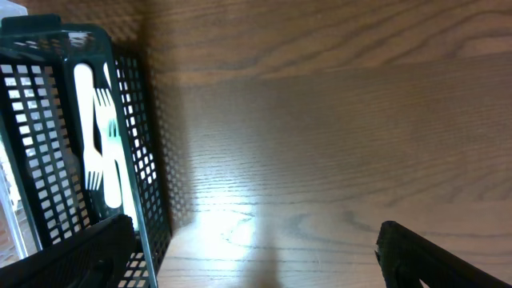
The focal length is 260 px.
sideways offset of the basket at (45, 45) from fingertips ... 207 millimeters to the left
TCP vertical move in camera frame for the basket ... Up
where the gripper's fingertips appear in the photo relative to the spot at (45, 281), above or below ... Above
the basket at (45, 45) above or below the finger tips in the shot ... Above
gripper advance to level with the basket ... 198 millimeters
